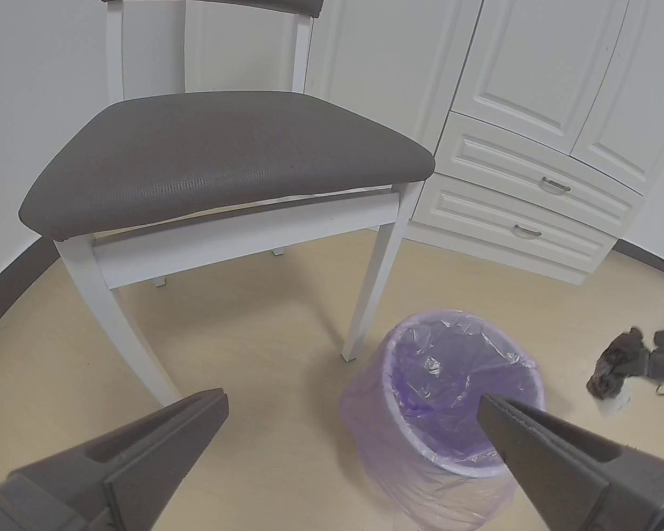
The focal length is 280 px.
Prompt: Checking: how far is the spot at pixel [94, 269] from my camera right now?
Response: 17.8cm.

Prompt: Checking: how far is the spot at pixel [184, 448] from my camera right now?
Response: 6.8cm.

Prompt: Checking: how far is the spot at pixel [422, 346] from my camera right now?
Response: 36.5cm.

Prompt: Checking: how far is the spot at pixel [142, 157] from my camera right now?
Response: 17.9cm.

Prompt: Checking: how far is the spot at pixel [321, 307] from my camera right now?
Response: 67.0cm.

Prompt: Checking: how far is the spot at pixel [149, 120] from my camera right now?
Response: 25.3cm.

